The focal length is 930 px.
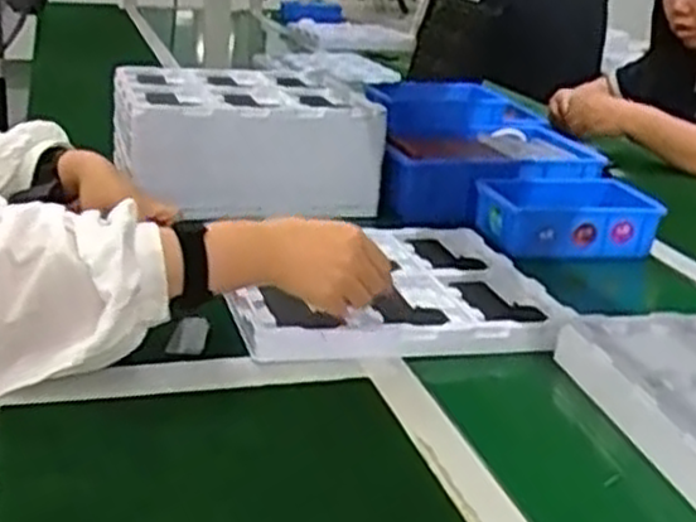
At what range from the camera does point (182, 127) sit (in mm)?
1109

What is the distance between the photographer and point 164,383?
0.745 m

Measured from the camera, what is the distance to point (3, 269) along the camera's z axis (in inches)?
26.47

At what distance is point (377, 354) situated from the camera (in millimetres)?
800

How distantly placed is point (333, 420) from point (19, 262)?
26.4 centimetres

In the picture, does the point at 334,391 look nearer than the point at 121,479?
No

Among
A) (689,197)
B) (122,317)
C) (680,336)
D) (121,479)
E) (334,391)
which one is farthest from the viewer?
(689,197)

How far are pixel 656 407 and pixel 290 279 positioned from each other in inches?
11.50

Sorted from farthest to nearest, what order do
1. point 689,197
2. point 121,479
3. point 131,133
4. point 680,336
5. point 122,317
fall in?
point 689,197, point 131,133, point 680,336, point 122,317, point 121,479

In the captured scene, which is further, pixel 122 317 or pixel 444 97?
pixel 444 97

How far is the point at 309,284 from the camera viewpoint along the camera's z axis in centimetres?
75.2

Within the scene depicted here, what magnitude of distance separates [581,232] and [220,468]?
61.2 cm

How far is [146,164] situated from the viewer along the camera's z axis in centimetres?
112.4

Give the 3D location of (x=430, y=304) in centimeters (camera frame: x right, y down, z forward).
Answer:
(7.8, 4.1, 88.9)

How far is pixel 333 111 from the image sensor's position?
3.774ft

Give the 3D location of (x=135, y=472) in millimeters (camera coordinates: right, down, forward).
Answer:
(-141, 141, 612)

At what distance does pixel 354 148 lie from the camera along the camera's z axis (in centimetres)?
118.3

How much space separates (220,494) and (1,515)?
137mm

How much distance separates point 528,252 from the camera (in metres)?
1.088

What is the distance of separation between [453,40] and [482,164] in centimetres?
67.4

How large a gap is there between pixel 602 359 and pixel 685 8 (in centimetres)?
108.7

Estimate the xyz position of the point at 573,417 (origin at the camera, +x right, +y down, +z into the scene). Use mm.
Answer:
(183, 128, 766)

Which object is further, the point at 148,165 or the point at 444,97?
the point at 444,97
